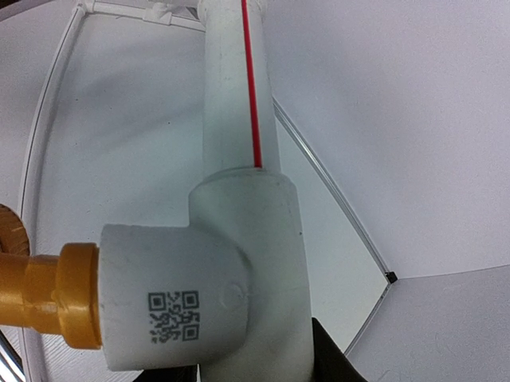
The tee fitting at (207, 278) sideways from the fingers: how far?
left: 1.1 cm
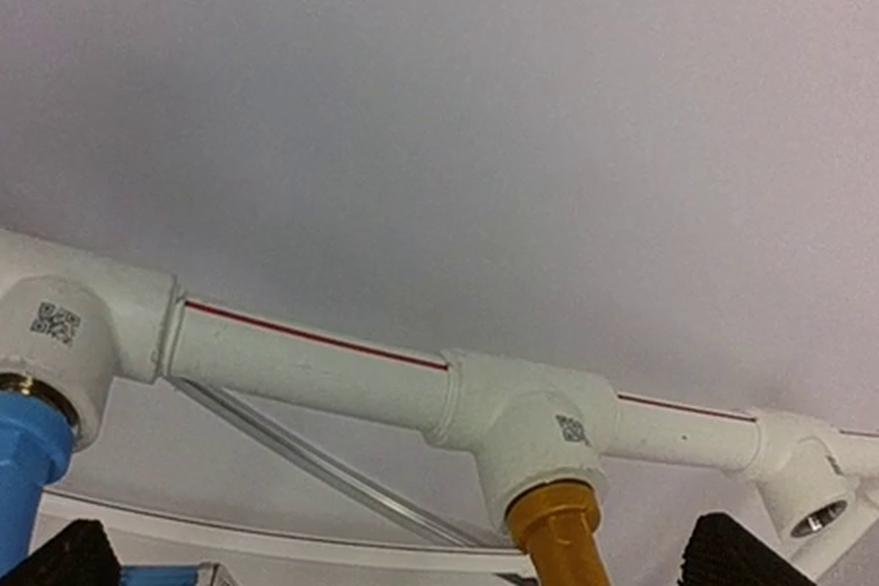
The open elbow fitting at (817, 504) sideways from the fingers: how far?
right: 16.7 cm
